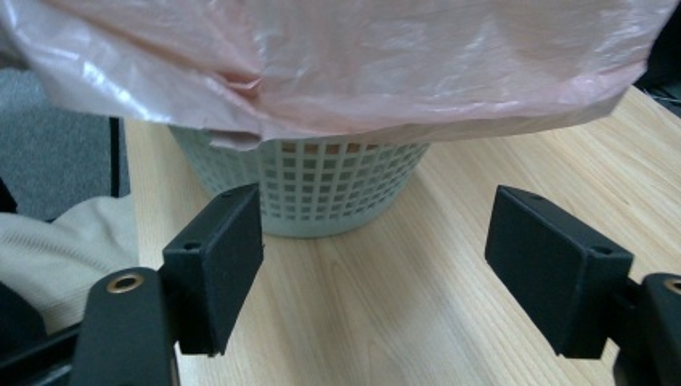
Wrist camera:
| camera proximity the lattice waste basket at (322, 182) vs the surface at (603, 126) | The lattice waste basket at (322, 182). |
| camera depth of the surface at (204, 322) | 3 in. |
